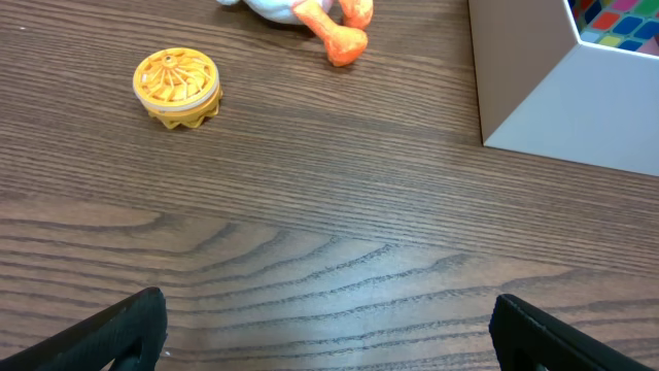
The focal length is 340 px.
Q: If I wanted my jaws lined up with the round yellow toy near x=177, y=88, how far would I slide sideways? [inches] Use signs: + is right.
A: -3.6
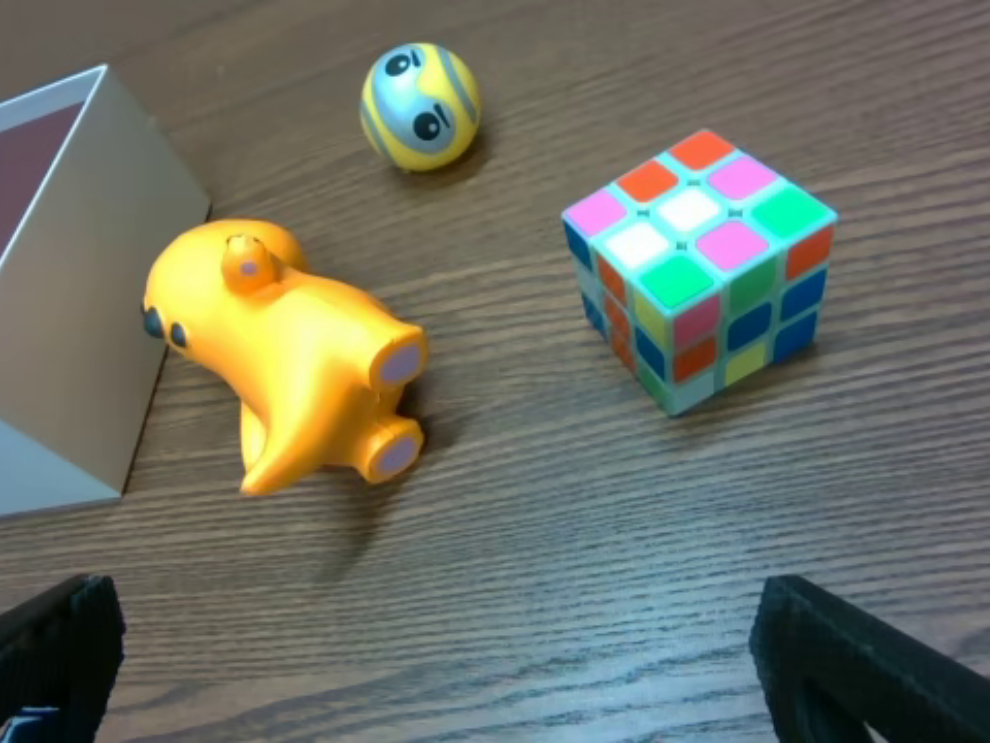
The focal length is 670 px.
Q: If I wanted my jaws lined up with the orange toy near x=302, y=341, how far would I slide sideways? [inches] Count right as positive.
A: -1.6
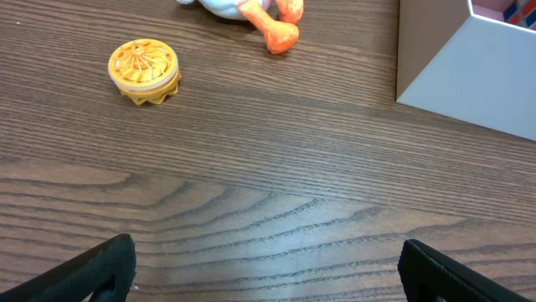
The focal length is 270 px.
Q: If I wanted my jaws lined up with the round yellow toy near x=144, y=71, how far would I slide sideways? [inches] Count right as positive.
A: -3.6
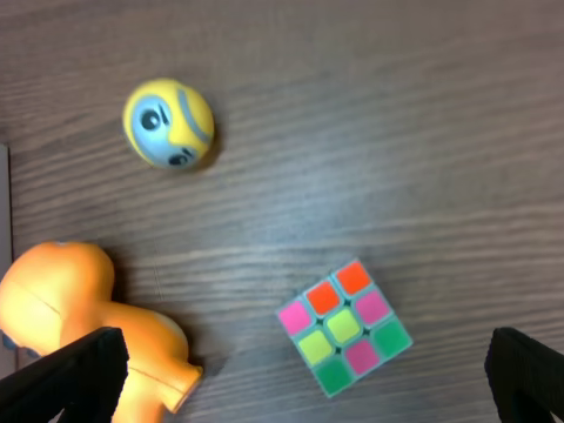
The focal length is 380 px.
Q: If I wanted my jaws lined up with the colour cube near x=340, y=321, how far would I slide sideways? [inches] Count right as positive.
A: 0.8
